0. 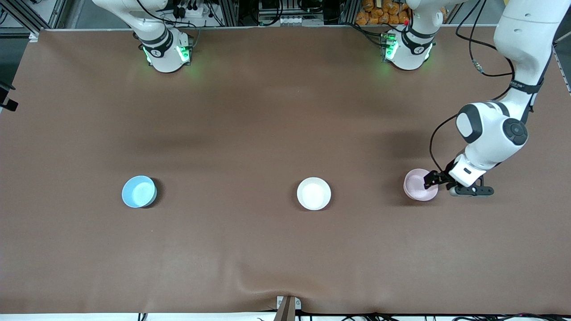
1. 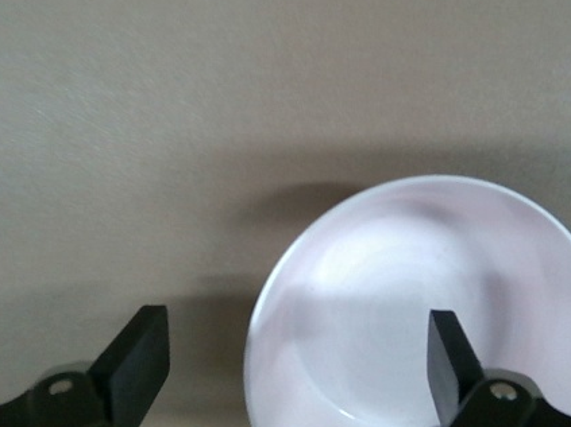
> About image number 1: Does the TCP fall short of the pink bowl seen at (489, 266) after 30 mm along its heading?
yes
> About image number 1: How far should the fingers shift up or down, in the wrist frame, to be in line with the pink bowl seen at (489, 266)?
13 mm up
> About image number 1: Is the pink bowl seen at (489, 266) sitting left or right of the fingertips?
right
